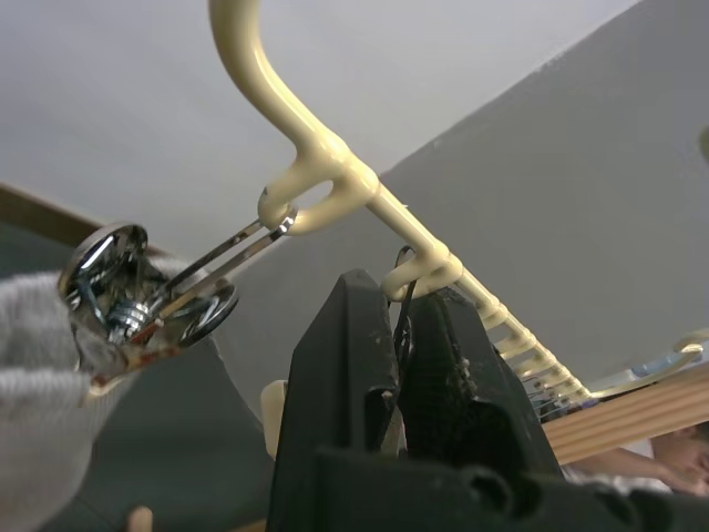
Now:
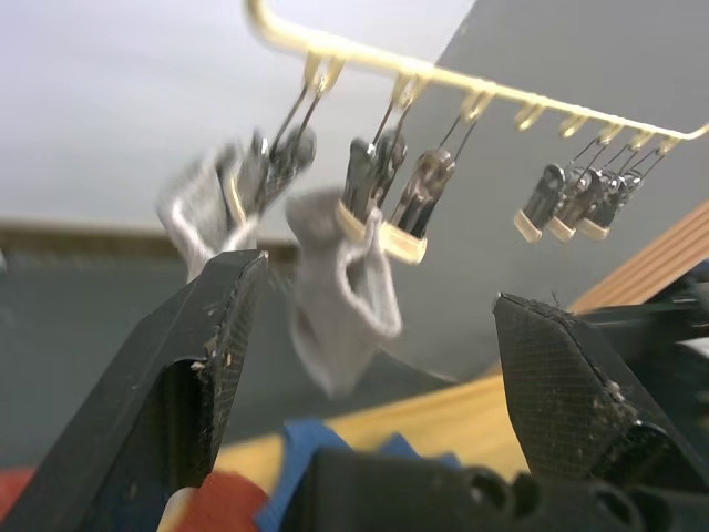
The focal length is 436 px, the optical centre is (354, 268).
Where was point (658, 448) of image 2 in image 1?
on the gripper
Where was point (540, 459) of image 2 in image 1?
on the gripper
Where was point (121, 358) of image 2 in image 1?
on the gripper
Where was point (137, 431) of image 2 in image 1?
on the gripper
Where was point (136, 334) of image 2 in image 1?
on the gripper
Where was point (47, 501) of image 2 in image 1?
on the gripper
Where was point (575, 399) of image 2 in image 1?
on the gripper
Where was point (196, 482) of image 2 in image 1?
on the gripper
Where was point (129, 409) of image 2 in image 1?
on the gripper
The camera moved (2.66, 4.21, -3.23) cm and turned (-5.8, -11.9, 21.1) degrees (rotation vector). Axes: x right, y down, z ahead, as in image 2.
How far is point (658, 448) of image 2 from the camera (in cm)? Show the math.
In image 1: it moves with the camera, so can't triangulate
Depth ~ 6.1 cm
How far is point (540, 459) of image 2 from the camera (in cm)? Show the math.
In image 1: it moves with the camera, so can't triangulate
Depth ~ 8.0 cm
